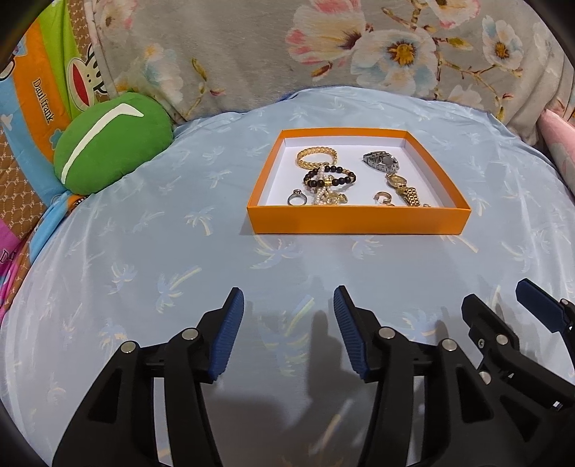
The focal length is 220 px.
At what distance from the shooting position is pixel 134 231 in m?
0.237

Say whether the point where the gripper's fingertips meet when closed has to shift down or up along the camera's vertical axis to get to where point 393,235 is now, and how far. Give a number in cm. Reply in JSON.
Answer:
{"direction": "up", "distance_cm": 3.3}

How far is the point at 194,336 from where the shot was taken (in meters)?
0.071

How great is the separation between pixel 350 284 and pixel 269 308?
0.199 ft

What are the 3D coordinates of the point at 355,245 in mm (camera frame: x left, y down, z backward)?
(-57, 11, -180)

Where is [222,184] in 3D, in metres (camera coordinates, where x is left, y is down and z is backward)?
(0.087, -0.066, -0.284)

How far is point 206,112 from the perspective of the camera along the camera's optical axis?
494 mm

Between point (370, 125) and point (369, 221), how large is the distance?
0.270 m

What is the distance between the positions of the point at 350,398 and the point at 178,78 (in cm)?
65.1

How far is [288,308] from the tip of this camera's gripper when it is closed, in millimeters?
23

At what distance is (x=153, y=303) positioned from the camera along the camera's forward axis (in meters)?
0.157

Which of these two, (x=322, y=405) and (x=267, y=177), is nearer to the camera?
(x=322, y=405)

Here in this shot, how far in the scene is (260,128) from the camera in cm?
39.7

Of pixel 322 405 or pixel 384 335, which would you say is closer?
pixel 384 335

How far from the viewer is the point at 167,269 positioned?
0.183 meters

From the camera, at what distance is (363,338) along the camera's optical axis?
0.240 feet

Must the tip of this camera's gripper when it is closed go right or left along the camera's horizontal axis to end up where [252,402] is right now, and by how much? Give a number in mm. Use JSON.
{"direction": "left", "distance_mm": 20}

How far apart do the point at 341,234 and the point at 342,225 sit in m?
0.012

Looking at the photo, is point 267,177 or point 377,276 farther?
point 267,177

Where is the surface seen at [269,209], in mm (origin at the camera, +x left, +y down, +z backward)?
(15, -19, -181)

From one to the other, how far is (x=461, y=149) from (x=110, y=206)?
2.103ft

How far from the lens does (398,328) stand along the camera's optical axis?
0.399 feet

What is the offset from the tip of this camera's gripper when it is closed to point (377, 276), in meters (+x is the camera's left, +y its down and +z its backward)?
(-0.068, -0.002, -0.024)

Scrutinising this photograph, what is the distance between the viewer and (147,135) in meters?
0.422

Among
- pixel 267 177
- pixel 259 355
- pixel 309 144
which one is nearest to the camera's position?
pixel 259 355

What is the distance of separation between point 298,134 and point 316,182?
14.2cm

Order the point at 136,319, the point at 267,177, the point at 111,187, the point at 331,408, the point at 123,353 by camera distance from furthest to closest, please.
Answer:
the point at 111,187
the point at 267,177
the point at 136,319
the point at 331,408
the point at 123,353
